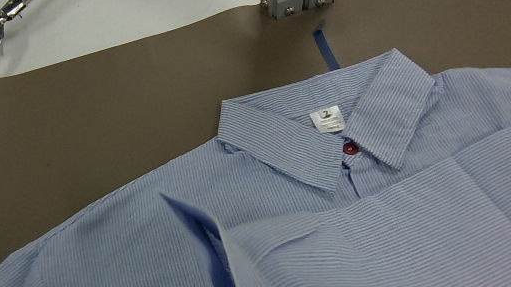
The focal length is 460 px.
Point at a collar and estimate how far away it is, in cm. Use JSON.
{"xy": [385, 89], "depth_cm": 40.2}
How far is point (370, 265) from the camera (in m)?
0.330
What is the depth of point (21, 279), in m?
0.362
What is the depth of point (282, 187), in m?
0.374
